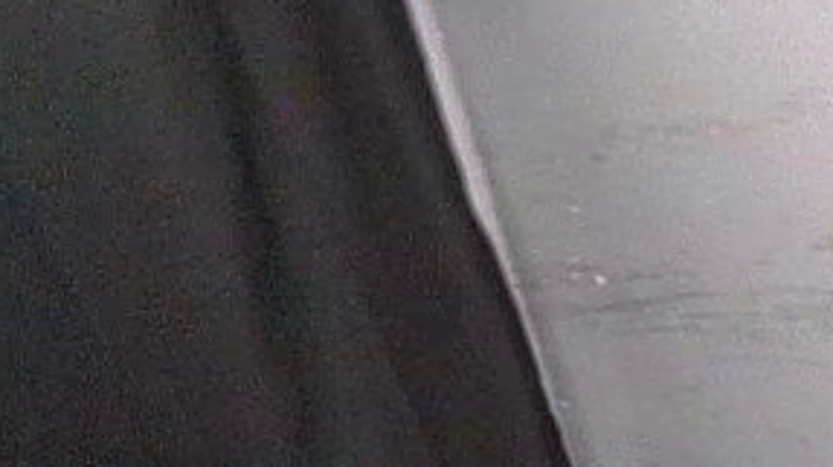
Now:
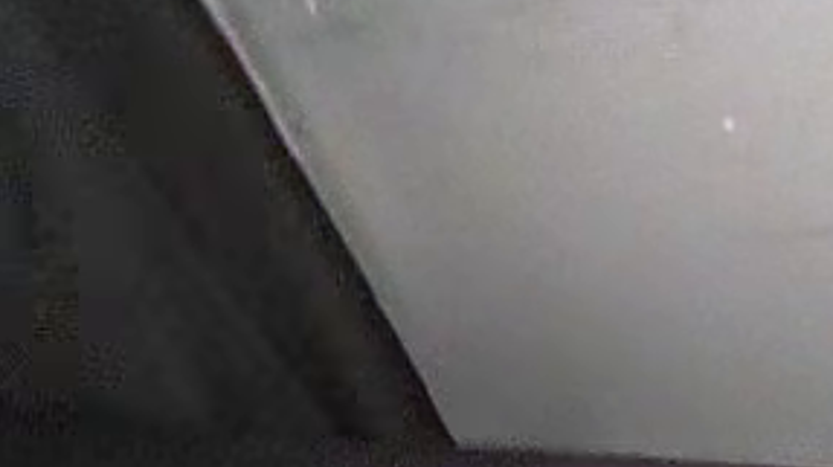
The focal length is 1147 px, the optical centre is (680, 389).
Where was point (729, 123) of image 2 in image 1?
out of view
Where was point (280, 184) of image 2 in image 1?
[535, 439]
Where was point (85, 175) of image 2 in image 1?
[362, 407]
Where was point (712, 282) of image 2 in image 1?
out of view
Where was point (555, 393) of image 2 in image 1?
out of view
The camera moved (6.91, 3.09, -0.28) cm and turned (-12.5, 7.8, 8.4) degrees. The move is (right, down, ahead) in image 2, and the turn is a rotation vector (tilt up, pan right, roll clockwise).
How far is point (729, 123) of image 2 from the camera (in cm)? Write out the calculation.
Same point in image 1: out of view, so can't triangulate
Estimated depth ≈ 78.3 cm
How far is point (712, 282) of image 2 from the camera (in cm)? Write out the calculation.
Same point in image 1: out of view, so can't triangulate
Estimated depth ≈ 88.2 cm
